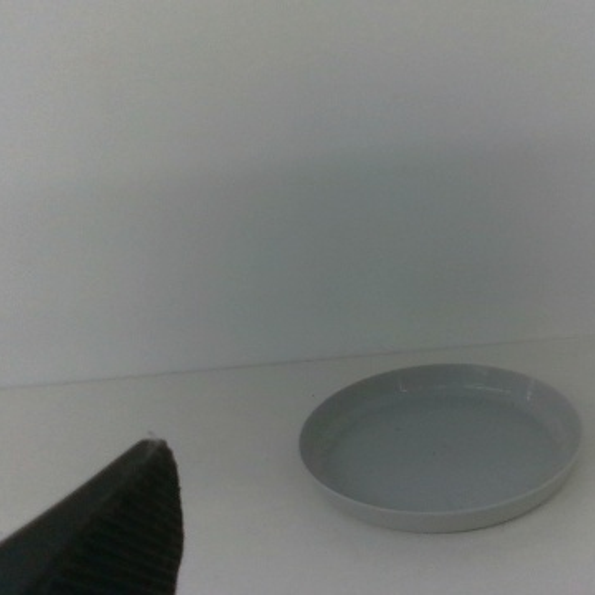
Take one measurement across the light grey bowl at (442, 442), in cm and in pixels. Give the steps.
Physical size ~ 18.0 cm
Edges: (299, 448), (579, 448)
Apparent size = 579 - 299 = 280 px
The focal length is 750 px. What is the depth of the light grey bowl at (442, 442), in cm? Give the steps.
Distance = focal length * physical size / apparent size = 750 * 18.0 / 280 = 48.2 cm
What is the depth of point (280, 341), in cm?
65.4
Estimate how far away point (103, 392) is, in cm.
64.7
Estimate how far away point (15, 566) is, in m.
0.080
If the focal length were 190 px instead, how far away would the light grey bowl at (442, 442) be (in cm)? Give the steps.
Distance = focal length * physical size / apparent size = 190 * 18.0 / 280 = 12.2 cm
